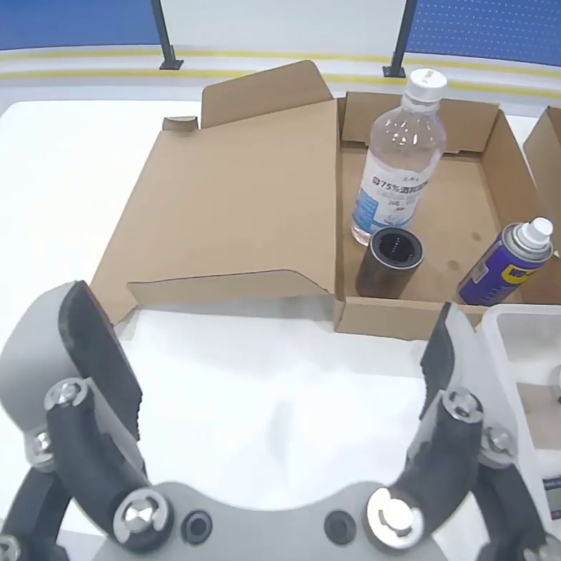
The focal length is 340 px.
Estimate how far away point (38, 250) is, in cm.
41.7
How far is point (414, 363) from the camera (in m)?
0.332
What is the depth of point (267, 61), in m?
2.228
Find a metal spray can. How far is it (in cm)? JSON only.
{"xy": [520, 248], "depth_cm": 28.1}
